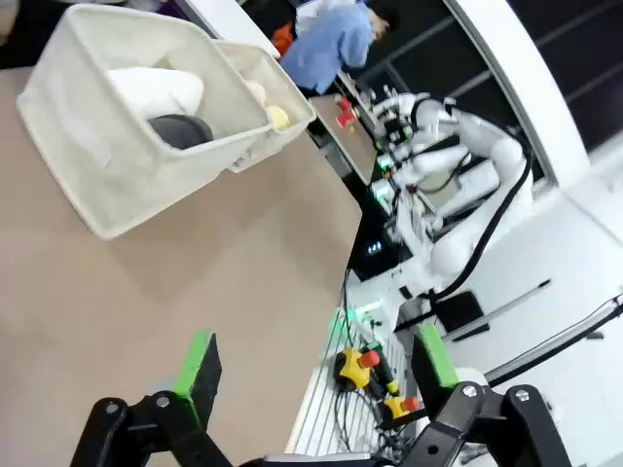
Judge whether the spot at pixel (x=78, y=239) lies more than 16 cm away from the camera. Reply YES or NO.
YES.
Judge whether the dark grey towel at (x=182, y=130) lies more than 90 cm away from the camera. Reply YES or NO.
NO.
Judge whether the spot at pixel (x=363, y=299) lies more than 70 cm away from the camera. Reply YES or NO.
YES.
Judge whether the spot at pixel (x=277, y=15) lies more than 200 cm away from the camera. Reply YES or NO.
YES.
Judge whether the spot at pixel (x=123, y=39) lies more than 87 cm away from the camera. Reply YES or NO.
NO.
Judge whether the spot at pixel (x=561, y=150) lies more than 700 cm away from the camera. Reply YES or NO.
NO.
